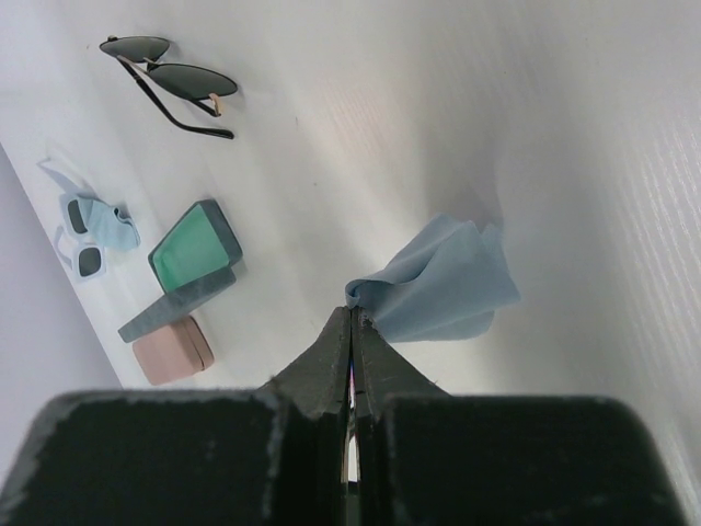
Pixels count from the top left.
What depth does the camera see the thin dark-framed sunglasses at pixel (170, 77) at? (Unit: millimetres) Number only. 316
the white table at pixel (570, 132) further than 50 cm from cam No
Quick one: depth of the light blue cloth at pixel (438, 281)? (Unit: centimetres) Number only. 16.0
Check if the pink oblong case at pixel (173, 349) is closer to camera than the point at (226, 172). No
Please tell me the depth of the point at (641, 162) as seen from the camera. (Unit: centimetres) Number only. 18.6
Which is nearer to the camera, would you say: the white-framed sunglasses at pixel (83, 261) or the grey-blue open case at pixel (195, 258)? grey-blue open case
